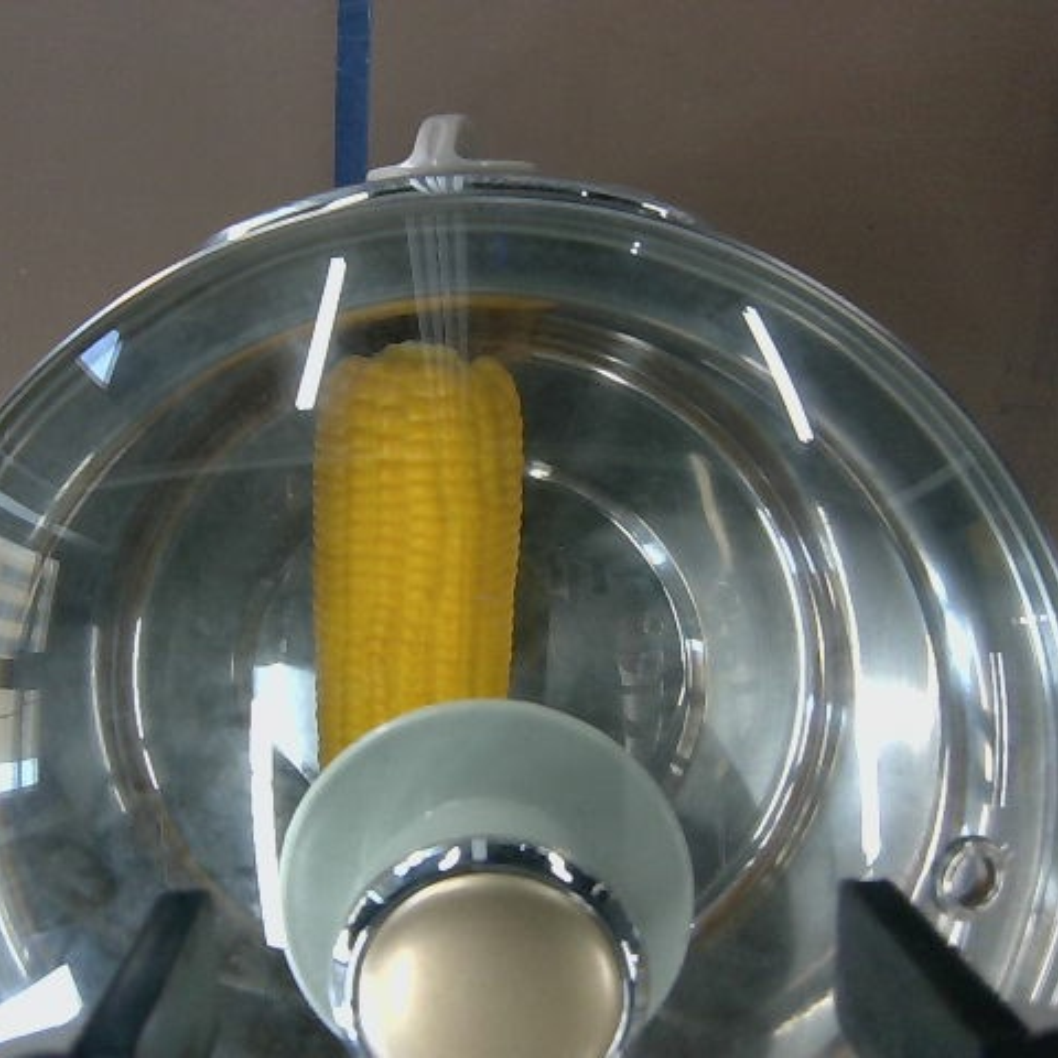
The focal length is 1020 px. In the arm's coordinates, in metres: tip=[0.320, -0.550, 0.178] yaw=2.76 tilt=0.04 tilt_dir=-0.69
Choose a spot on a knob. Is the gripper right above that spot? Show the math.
Knob: pixel (492, 970)
Where the gripper would land: (518, 905)
Gap right in the picture: about -0.004 m
Gap up in the picture: about -0.001 m
Picture right, in the arm's axes = (cos(yaw), sin(yaw)) = (cos(2.76), sin(2.76)) = (-0.928, 0.372)
Picture up, in the arm's axes = (-sin(yaw), cos(yaw)) = (-0.372, -0.928)
Move = gap right * picture right + gap up * picture up = -0.004 * (-0.928, 0.372) + (-0.001) * (-0.372, -0.928) = (0.004, -0.001) m
Target = tip + move = (0.320, -0.550) + (0.004, -0.001) = (0.324, -0.551) m
Distance to move = sqrt(0.004^2 + (-0.001)^2) = 0.004 m
Lined up (within 0.02 m)? 0.004 < 0.02, so yes
